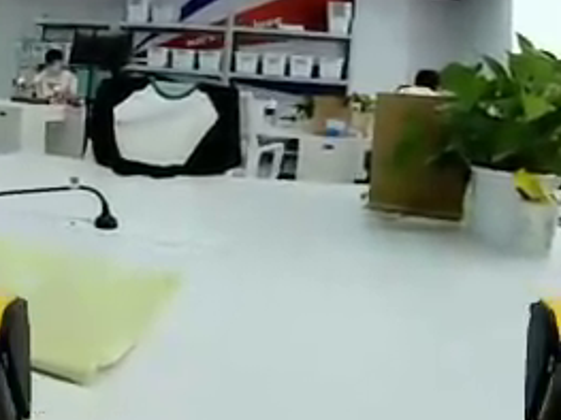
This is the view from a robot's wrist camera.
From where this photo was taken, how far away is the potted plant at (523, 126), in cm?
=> It's roughly 63.6 centimeters from the lens.
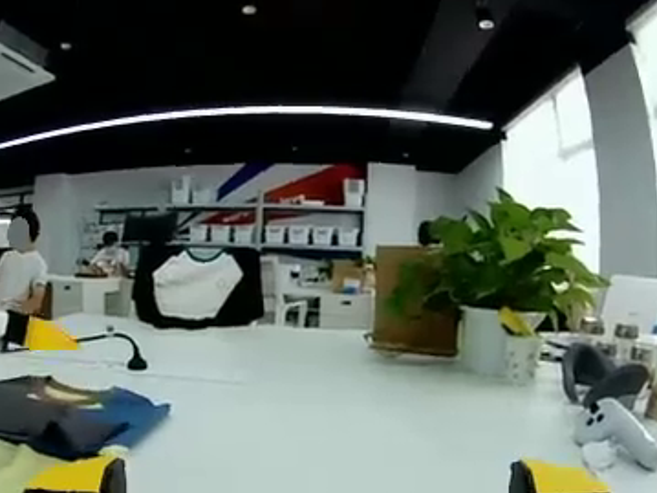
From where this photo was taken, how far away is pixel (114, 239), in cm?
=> It's roughly 431.4 centimeters from the lens.
